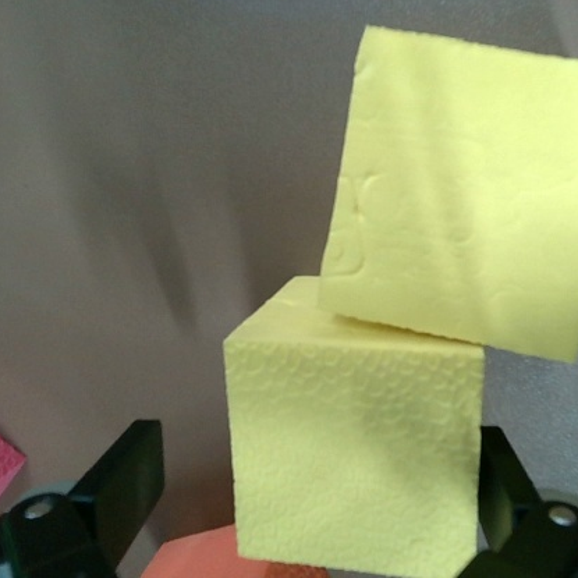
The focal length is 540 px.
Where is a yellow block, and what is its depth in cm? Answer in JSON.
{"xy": [355, 451], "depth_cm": 12.6}
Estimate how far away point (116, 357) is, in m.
0.21
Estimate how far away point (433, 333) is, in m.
0.12
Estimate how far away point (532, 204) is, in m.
0.11
